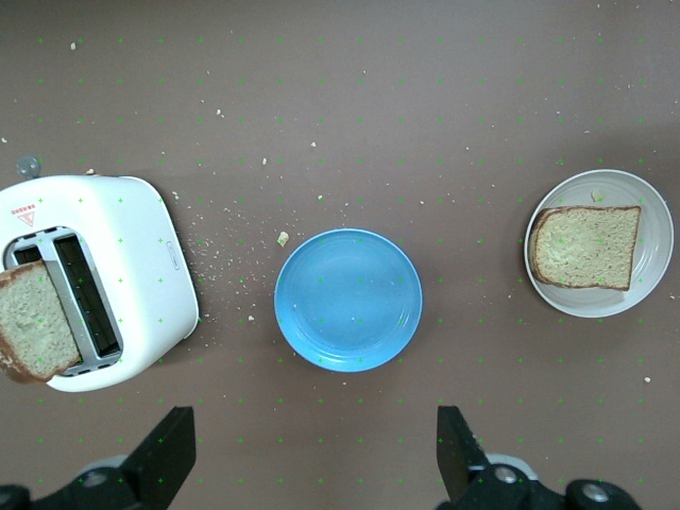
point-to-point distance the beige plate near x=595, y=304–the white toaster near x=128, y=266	585 millimetres
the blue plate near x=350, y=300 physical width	198 millimetres
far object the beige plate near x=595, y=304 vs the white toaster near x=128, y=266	the beige plate
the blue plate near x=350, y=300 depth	569 millimetres
